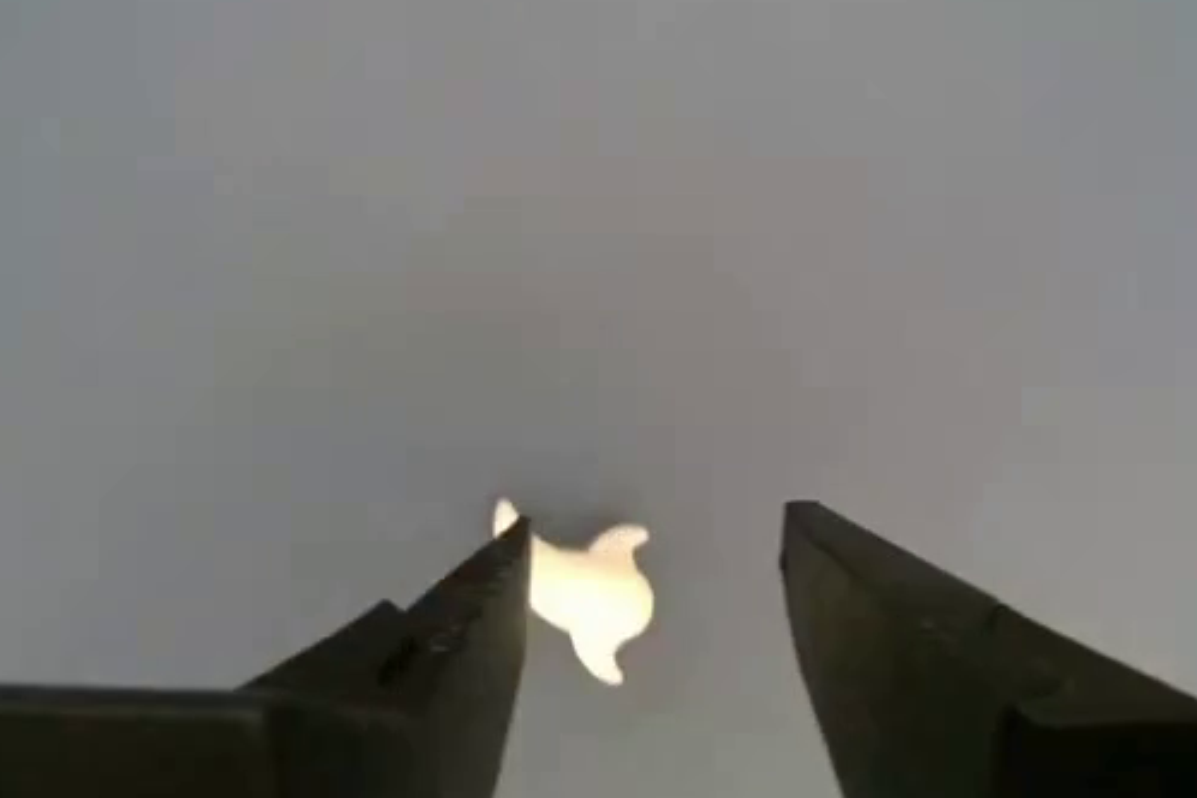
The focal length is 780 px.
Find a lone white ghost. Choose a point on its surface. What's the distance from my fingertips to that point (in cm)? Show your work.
Where the fingertips would meet: at (638, 540), depth ≈ 11.0 cm
Lone white ghost: at (592, 594), depth ≈ 14.2 cm
Forward = object depth - fingertip depth = 14.2 - 11.0 = 3.2 cm
Right of the fingertips ≈ -0.5 cm
Down from the fingertips ≈ 1.6 cm
Total distance = √(forward² + right² + down²) = √(3.2² + (-0.5)² + 1.6²) = 3.6 cm
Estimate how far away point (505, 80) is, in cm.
14.0
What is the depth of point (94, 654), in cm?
13.0
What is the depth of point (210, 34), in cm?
12.9
